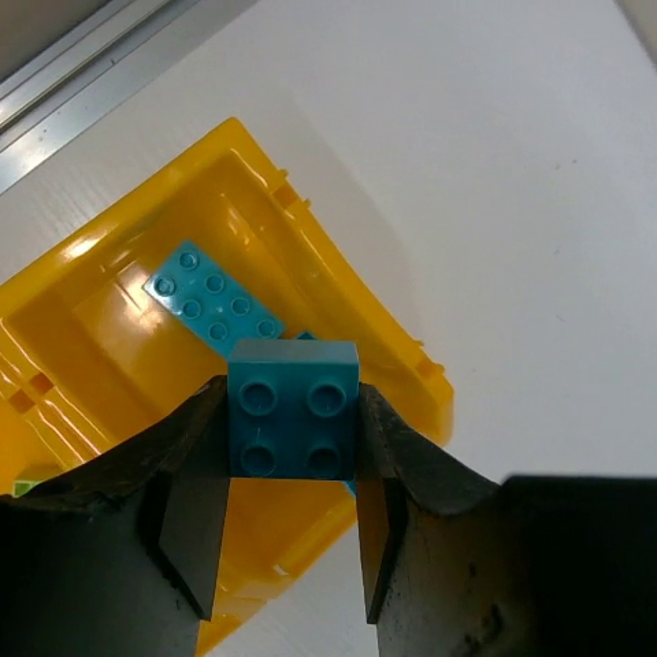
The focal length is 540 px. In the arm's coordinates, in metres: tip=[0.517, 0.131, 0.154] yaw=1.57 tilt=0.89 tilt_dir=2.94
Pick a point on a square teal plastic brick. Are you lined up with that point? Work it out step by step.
Square teal plastic brick: at (294, 403)
Going straight down, the gripper lands at: (293, 393)
Error right in the image ≈ -0.003 m
Error up in the image ≈ 0.000 m
Image right, in the arm's axes = (cos(yaw), sin(yaw)) = (cos(1.57), sin(1.57)) = (0.001, 1.000)
Image up, in the arm's axes = (-sin(yaw), cos(yaw)) = (-1.000, 0.001)
Move = error right · image right + error up · image up = -0.003 · (0.001, 1.000) + 0.000 · (-1.000, 0.001) = (0.000, -0.003) m
New position = tip + move = (0.517, 0.131) + (0.000, -0.003) = (0.517, 0.128) m
Length of the move = √(0.000² + (-0.003)²) = 0.003 m
Lined up (within 0.02 m)? 0.003 < 0.02, so yes
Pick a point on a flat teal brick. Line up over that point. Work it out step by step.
Flat teal brick: at (212, 293)
Going straight down, the gripper lands at: (293, 393)
Error right in the image ≈ -0.016 m
Error up in the image ≈ 0.033 m
Image right, in the arm's axes = (cos(yaw), sin(yaw)) = (cos(1.57), sin(1.57)) = (0.001, 1.000)
Image up, in the arm's axes = (-sin(yaw), cos(yaw)) = (-1.000, 0.001)
Move = error right · image right + error up · image up = -0.016 · (0.001, 1.000) + 0.033 · (-1.000, 0.001) = (-0.033, -0.016) m
New position = tip + move = (0.517, 0.131) + (-0.033, -0.016) = (0.484, 0.115) m
Length of the move = √((-0.033)² + (-0.016)²) = 0.037 m
Lined up before the move (within 0.02 m)? 0.037 ≥ 0.02, so no
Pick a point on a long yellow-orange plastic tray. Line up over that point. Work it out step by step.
Long yellow-orange plastic tray: at (336, 303)
Going straight down, the gripper lands at: (293, 393)
Error right in the image ≈ 0.032 m
Error up in the image ≈ 0.028 m
Image right, in the arm's axes = (cos(yaw), sin(yaw)) = (cos(1.57), sin(1.57)) = (0.001, 1.000)
Image up, in the arm's axes = (-sin(yaw), cos(yaw)) = (-1.000, 0.001)
Move = error right · image right + error up · image up = 0.032 · (0.001, 1.000) + 0.028 · (-1.000, 0.001) = (-0.028, 0.032) m
New position = tip + move = (0.517, 0.131) + (-0.028, 0.032) = (0.489, 0.163) m
Length of the move = √((-0.028)² + 0.032²) = 0.043 m
Lined up before the move (within 0.02 m)? 0.043 ≥ 0.02, so no
